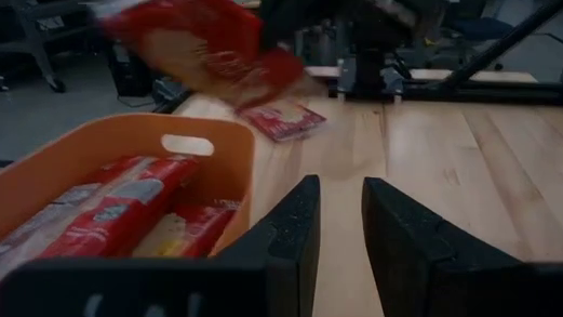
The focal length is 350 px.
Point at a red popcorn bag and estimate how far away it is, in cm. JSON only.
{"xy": [185, 27], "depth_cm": 20.9}
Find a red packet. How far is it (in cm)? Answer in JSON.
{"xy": [283, 119], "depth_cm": 59.7}
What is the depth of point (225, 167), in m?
0.36
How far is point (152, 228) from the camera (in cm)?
29.8
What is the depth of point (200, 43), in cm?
22.1
